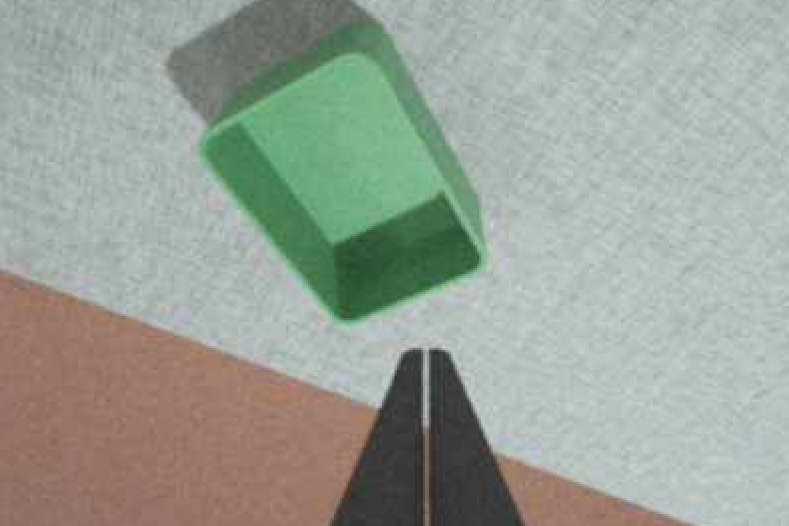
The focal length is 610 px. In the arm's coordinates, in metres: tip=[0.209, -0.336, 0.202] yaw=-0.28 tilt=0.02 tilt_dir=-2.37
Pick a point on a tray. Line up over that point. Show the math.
Tray: at (348, 177)
Where the gripper would land: (428, 161)
Error right in the picture: about -0.039 m
Error up in the picture: about -0.029 m
Picture right, in the arm's axes = (cos(yaw), sin(yaw)) = (cos(-0.28), sin(-0.28)) = (0.961, -0.276)
Picture up, in the arm's axes = (-sin(yaw), cos(yaw)) = (0.276, 0.961)
Move = error right * picture right + error up * picture up = -0.039 * (0.961, -0.276) + (-0.029) * (0.276, 0.961) = (-0.045, -0.017) m
New position = tip + move = (0.209, -0.336) + (-0.045, -0.017) = (0.164, -0.353) m
Distance to move = sqrt((-0.045)^2 + (-0.017)^2) = 0.048 m
Lined up already (within 0.02 m)? 0.048 >= 0.02, so no
